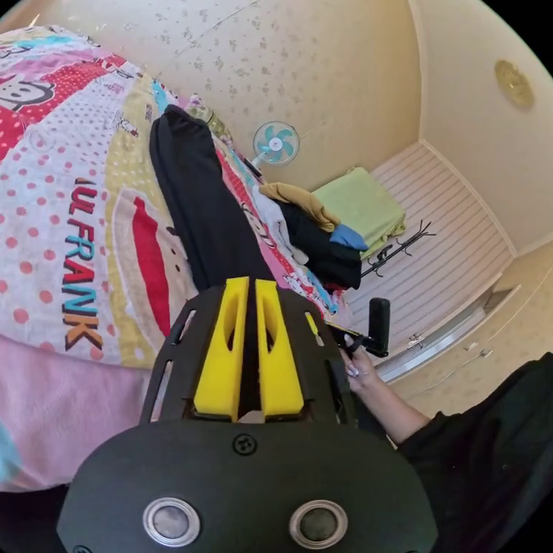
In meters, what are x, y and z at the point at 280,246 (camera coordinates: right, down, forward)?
(0.016, -0.107, 0.718)

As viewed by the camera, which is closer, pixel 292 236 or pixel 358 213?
pixel 292 236

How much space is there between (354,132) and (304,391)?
251.2 centimetres

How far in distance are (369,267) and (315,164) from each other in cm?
130.1

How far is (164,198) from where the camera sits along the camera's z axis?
240 mm

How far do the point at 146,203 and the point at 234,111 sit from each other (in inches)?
60.36

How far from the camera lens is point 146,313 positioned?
0.439ft

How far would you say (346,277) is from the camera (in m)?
0.886

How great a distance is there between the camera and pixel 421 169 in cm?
221.8

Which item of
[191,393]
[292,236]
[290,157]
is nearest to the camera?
[191,393]

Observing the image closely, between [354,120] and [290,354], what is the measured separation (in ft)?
7.964

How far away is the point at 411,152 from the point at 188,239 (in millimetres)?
3383

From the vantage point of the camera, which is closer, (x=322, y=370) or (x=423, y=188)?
(x=322, y=370)

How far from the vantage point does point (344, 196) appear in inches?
88.39

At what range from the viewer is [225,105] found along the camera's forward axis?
114.6 cm

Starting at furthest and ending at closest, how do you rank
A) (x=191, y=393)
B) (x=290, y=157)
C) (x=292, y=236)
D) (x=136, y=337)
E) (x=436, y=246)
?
(x=436, y=246) → (x=290, y=157) → (x=292, y=236) → (x=136, y=337) → (x=191, y=393)

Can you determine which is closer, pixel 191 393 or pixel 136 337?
pixel 191 393

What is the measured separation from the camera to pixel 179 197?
24.8cm

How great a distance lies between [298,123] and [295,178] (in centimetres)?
63.1

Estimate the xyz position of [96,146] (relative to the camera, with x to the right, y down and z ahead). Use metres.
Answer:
(-0.224, -0.174, 0.165)

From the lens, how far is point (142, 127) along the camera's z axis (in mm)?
304

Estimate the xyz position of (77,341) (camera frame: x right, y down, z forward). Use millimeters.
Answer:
(-111, 35, 76)

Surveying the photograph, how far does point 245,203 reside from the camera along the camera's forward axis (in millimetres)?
672
